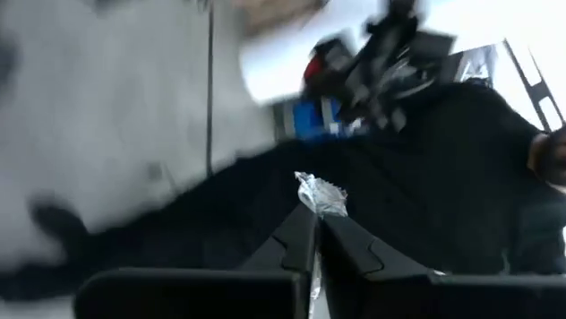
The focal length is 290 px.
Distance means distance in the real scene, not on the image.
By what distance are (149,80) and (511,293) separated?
65.6 cm

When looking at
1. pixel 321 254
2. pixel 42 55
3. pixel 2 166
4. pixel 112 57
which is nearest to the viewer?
pixel 321 254

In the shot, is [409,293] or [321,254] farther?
[321,254]

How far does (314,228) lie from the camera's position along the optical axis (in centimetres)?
8.5

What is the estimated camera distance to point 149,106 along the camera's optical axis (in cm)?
57.5

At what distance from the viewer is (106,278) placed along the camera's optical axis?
0.115 feet

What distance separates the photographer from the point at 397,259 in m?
0.06

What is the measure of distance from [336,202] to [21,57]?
0.49 meters

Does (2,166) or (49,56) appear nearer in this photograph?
(2,166)

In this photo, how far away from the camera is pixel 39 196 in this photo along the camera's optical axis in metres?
0.37

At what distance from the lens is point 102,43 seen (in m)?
0.51

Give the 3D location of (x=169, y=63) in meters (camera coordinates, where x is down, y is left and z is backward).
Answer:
(-0.219, 0.257, -0.661)

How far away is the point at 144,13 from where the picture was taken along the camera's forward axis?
0.62 metres

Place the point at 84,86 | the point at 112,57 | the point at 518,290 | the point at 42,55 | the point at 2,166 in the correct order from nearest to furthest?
the point at 518,290
the point at 2,166
the point at 42,55
the point at 84,86
the point at 112,57

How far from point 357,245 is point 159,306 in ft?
0.15

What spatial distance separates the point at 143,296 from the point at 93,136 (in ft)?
1.67

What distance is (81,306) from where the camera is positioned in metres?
0.04

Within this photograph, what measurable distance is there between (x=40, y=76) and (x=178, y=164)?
0.888ft

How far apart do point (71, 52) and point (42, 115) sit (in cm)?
11.8

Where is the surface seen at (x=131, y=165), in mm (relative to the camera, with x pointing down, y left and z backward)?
(10, 264, -506)

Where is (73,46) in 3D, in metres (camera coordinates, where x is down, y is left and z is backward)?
(-0.178, 0.329, -0.457)

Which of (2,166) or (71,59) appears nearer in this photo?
(2,166)

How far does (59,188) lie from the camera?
0.40m
